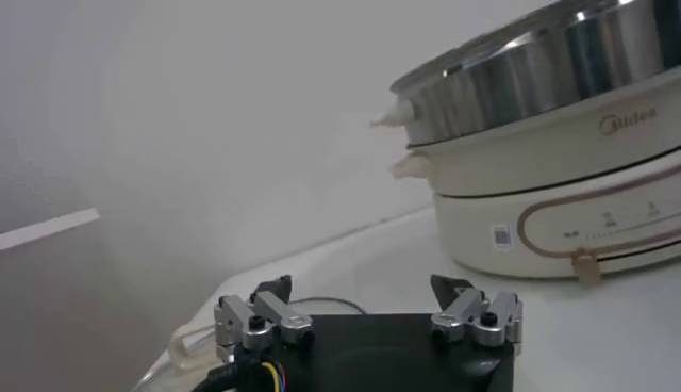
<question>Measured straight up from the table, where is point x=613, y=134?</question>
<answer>Roughly 11.7 cm</answer>
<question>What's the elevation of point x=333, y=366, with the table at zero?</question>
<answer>Roughly 11.3 cm</answer>
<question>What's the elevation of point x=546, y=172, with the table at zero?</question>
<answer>Roughly 10.2 cm</answer>
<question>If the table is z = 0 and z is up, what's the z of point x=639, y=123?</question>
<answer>Roughly 11.8 cm</answer>
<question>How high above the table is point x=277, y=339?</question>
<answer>Roughly 11.9 cm</answer>
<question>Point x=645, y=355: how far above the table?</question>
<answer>Roughly 0.0 cm</answer>
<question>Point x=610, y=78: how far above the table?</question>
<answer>Roughly 15.6 cm</answer>
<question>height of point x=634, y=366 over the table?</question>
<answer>Roughly 0.0 cm</answer>
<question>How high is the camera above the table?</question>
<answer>Roughly 18.1 cm</answer>
